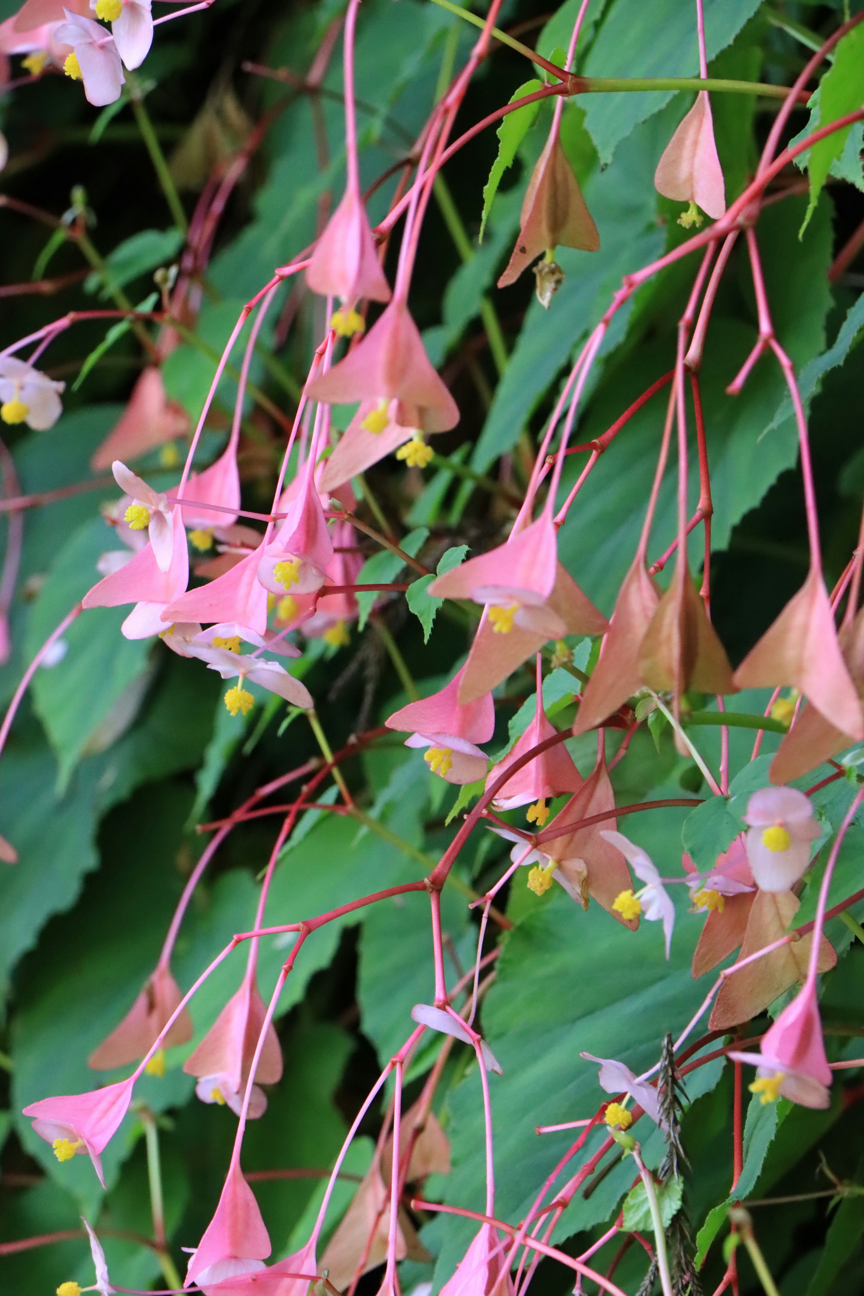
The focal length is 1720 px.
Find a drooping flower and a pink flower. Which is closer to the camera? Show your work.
Drooping flower: pixel (693, 165), depth ≈ 38.8 cm
Pink flower: pixel (391, 375), depth ≈ 32.0 cm
Comparison: 32.0 < 38.8
Closer to the camera: pink flower
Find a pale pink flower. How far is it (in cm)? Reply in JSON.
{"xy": [779, 836], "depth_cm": 32.3}
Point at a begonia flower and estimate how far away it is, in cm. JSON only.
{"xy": [793, 1055], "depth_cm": 31.6}
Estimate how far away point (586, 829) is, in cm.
37.1
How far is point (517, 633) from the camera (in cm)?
32.5
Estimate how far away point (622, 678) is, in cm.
31.9
